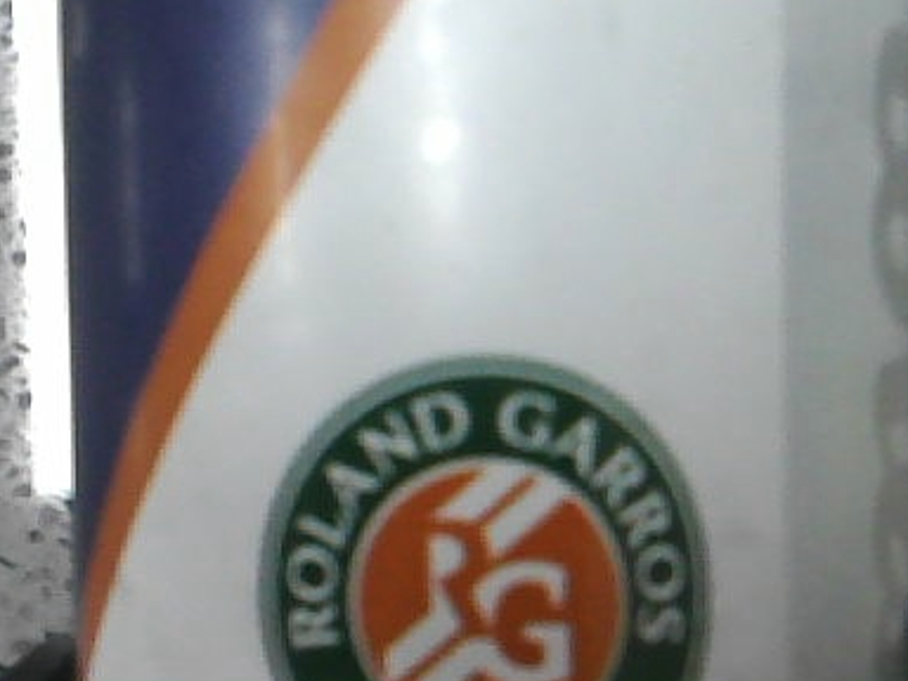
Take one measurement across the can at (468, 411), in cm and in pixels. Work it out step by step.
Actual size ~ 5.6 cm
Opposite edges: (79, 411), (878, 411)
Size in the image = 878 - 79 = 799 px
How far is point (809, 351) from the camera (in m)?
0.08
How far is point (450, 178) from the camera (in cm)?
7.2
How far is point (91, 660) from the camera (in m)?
0.08
